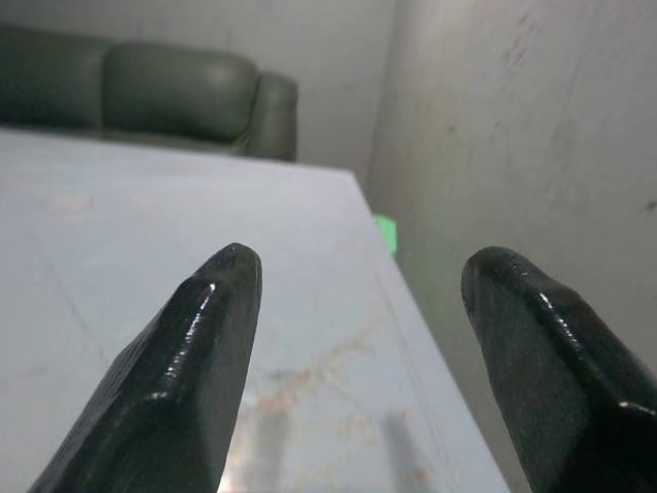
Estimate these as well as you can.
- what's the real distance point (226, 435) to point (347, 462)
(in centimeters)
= 13.7
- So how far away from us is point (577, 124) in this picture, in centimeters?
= 48.5
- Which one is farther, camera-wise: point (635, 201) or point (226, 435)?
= point (635, 201)
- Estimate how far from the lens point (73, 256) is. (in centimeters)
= 34.7
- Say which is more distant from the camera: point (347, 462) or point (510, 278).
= point (347, 462)
